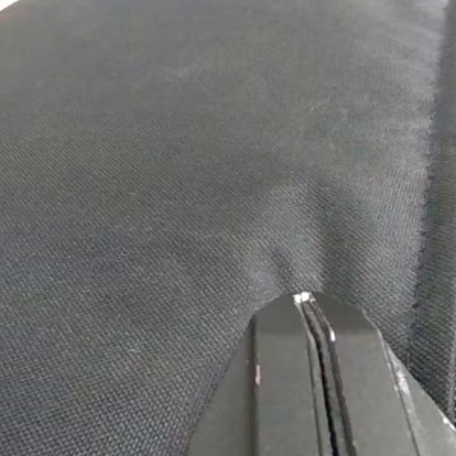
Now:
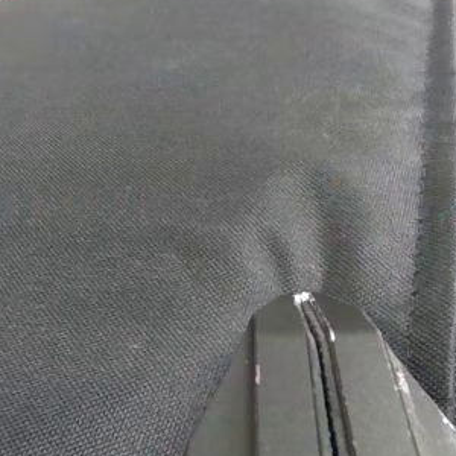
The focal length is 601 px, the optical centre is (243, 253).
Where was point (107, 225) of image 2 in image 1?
[108, 233]
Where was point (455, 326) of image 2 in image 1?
out of view
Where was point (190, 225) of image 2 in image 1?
[191, 234]
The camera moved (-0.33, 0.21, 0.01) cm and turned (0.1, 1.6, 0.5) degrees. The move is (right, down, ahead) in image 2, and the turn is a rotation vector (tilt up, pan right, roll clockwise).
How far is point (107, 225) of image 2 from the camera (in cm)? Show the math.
Same point in image 1: (108, 233)
Lens distortion: small
Without the rotation = (108, 233) rotated by (-0.1, -1.6, -0.5) degrees = (90, 235)
Parallax in x = 90 − 107 = -17 px
Pixels from centre = 90 − 243 = -153 px
Depth = (focal length × move right − pixels from centre × move ahead) ÷ parallax = (601 × (-0.33) − (-153) × 0.01) ÷ (-17) = (-198.33 − (-1.53)) ÷ (-17) = -196.8 ÷ (-17) = 11.6 cm
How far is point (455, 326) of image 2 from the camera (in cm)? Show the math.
Same point in image 1: out of view, so can't triangulate
Depth by eye ≈ 9.9 cm
